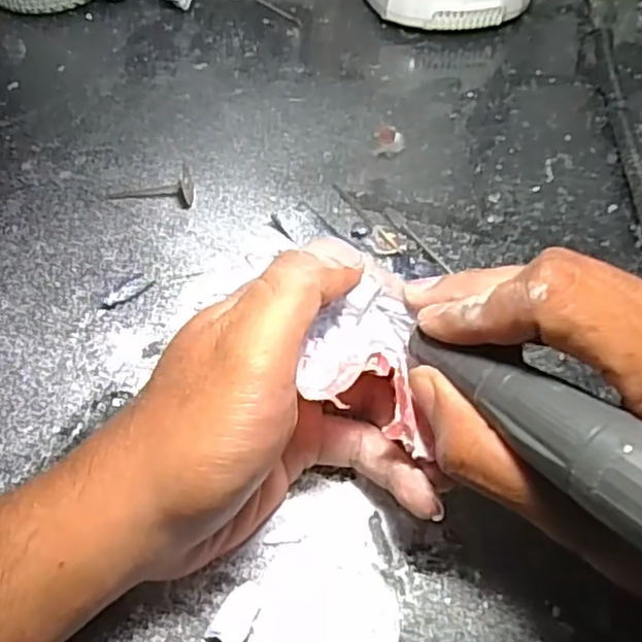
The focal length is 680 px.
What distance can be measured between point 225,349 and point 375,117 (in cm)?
25.4

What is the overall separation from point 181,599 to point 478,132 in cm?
30.2

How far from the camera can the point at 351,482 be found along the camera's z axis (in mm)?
264

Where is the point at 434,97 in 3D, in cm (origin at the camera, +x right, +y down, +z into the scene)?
(6.8, -13.8, 42.4)

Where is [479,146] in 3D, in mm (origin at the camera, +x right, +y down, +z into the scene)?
(89, -100, 396)

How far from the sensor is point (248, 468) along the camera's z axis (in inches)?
7.65

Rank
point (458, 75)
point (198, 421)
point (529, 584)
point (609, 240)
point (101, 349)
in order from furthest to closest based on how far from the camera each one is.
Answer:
point (458, 75) > point (609, 240) > point (101, 349) > point (529, 584) > point (198, 421)

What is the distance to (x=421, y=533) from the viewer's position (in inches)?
10.05

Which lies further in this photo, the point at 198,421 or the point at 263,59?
the point at 263,59

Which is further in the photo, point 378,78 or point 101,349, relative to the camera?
point 378,78

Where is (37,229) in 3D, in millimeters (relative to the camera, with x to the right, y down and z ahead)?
(-144, -47, 330)

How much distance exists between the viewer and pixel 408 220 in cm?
35.3

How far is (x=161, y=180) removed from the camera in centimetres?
35.7

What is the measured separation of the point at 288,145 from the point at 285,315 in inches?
8.12

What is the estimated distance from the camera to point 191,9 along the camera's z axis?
463 millimetres

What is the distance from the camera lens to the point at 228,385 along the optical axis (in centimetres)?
19.2

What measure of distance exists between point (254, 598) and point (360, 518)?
49 millimetres

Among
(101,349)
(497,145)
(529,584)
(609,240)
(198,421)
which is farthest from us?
(497,145)

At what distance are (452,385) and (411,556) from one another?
0.239ft

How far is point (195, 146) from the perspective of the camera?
1.236 ft

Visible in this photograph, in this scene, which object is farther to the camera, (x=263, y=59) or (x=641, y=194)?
(x=263, y=59)

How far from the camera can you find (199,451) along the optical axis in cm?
18.9

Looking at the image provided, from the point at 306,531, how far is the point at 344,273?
3.80 inches
